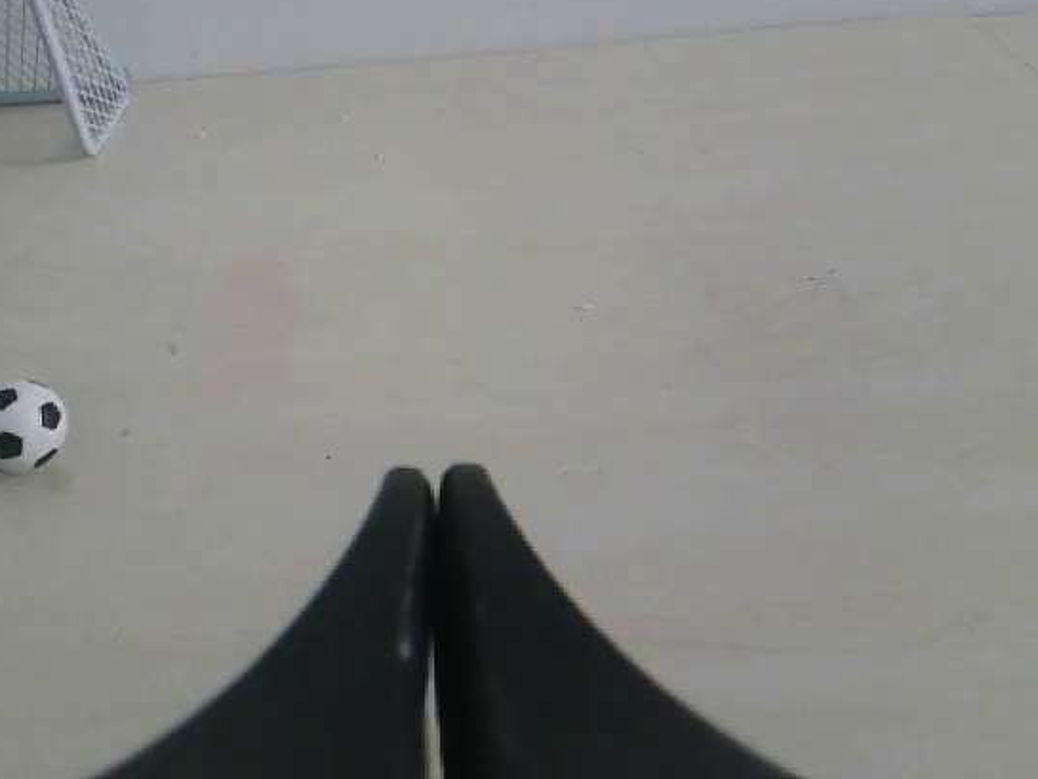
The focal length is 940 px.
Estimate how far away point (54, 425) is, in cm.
36.3
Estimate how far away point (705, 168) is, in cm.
52.2
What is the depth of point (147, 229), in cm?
51.6
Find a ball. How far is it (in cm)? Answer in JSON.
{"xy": [14, 425], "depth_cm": 35.2}
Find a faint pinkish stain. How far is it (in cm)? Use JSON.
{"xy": [259, 294], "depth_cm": 45.8}
